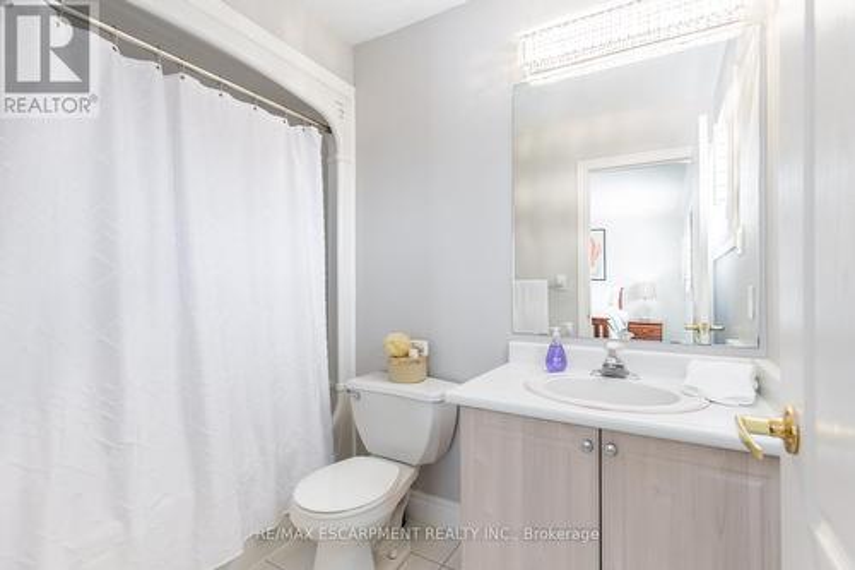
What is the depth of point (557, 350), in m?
1.527
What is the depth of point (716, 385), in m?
1.190
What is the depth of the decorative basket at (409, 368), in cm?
176.3
